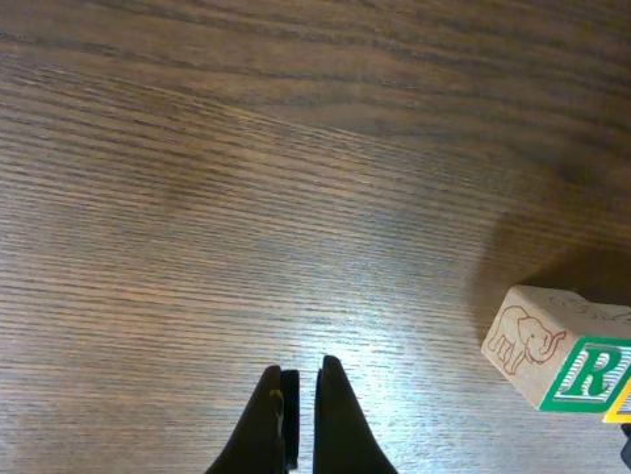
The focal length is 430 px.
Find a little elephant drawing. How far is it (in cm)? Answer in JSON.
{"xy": [522, 341], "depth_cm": 14.2}
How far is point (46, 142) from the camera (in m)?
0.103
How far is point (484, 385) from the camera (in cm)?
17.1
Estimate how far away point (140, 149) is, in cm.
10.8
